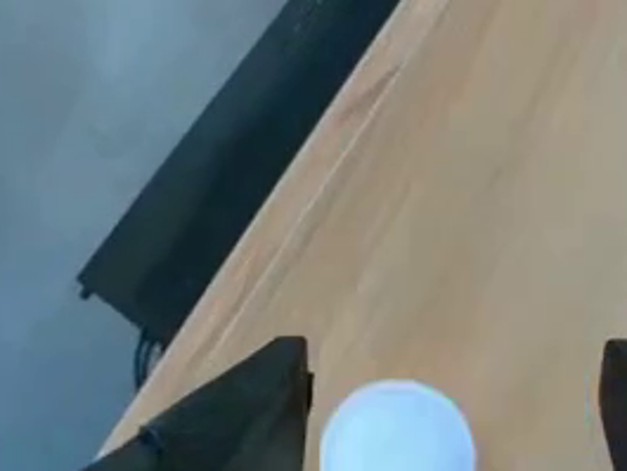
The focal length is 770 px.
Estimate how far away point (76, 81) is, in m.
1.256
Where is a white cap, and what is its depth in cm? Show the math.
Position in the image: (398, 441)
Edge pixels: (320, 461), (474, 461)
Apparent size = 474 - 320 = 154 px
Real size ≈ 2.5 cm
Distance from the camera = focal length × real size / apparent size = 770 × 2.5 / 154 = 12.5 cm
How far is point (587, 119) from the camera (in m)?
0.191
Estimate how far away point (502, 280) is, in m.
0.187
